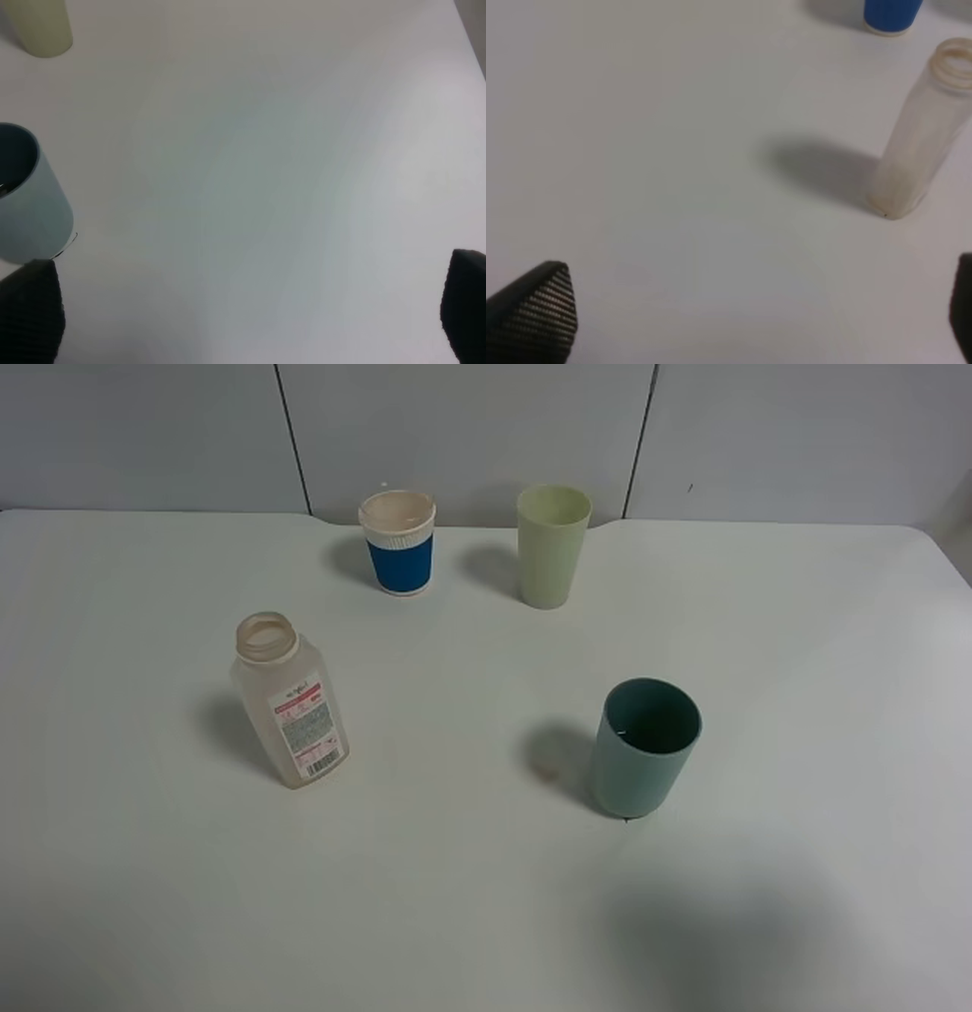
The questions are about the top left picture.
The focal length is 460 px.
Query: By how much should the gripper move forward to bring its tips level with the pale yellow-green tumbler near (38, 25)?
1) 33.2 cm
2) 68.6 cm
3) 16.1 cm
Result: 1)
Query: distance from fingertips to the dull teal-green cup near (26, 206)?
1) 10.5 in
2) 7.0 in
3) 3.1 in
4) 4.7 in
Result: 2)
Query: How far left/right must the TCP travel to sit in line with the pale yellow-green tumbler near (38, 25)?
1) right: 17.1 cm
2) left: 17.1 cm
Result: 2)
